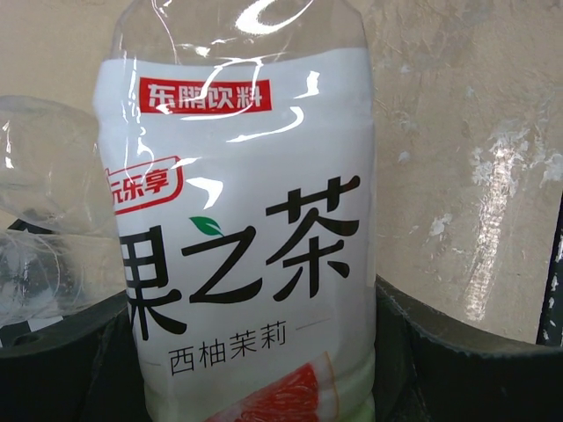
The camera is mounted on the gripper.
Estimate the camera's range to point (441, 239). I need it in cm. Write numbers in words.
Twenty-five centimetres.
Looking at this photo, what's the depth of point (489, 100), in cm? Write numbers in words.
Twenty-six centimetres.
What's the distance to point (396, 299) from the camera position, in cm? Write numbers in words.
Ten centimetres.
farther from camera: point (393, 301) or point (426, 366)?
Point (393, 301).
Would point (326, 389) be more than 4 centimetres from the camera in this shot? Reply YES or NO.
YES.
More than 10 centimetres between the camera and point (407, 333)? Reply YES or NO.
NO.
